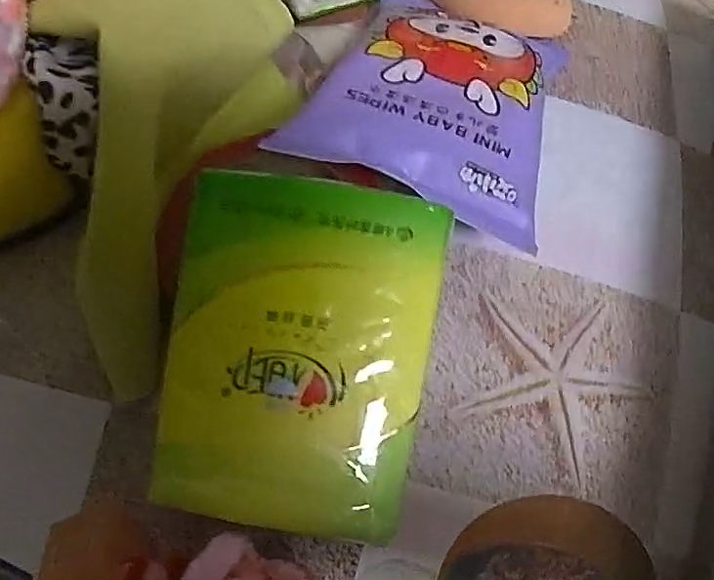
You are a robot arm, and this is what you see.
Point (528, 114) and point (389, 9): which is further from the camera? point (389, 9)
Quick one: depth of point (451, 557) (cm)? 11.7
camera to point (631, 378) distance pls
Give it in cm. 13.4
